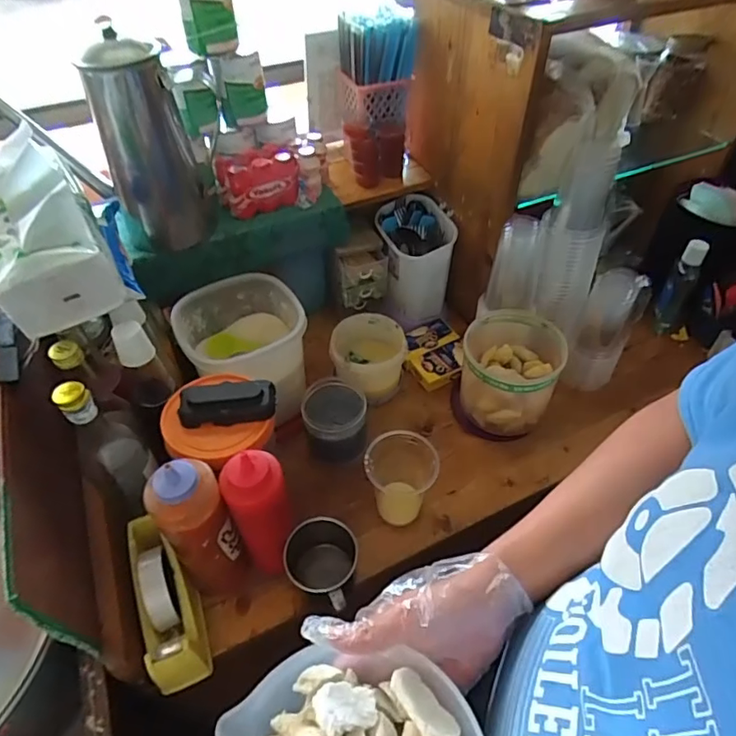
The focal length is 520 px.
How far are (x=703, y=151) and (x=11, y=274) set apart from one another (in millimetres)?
1020

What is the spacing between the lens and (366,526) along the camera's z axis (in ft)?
2.301

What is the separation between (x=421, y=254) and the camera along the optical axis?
0.824 metres

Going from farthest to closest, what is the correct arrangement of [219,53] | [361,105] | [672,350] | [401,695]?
[672,350] > [361,105] > [219,53] > [401,695]

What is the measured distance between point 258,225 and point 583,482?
595 millimetres

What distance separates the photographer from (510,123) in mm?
726

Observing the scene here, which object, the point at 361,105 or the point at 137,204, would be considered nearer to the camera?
the point at 137,204

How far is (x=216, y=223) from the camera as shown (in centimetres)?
79.3

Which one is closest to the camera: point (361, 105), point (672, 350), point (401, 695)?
point (401, 695)

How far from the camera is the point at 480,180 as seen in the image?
833 millimetres

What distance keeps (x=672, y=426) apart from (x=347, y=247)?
22.87 inches

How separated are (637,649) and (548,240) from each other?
1.949 ft

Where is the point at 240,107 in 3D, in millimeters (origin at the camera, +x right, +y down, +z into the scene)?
(-193, -395, 780)

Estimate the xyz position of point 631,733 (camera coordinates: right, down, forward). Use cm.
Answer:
(12.8, 17.7, 25.9)

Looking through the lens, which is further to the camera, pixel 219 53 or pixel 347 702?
pixel 219 53

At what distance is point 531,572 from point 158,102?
673 millimetres

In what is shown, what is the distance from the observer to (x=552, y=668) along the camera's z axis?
1.071ft

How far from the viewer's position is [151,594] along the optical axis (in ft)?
1.835

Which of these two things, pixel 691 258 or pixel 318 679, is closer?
pixel 318 679

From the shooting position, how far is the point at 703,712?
222 millimetres

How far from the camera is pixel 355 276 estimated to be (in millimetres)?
880

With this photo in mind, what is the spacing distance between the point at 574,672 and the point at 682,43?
0.960 m

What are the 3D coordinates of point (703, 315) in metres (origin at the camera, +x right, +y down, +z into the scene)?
(0.573, -0.090, 0.886)
